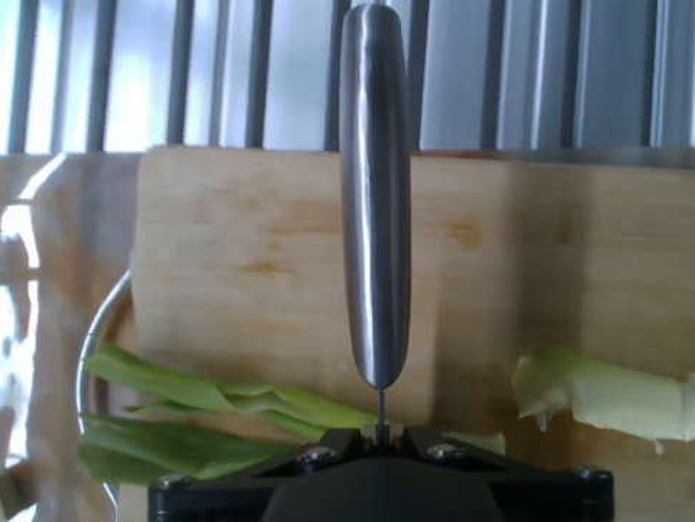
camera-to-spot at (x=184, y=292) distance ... 31.7cm
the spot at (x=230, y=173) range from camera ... 31.7cm
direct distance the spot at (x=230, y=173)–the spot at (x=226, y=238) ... 3.1cm
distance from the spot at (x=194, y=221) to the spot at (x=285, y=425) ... 10.5cm
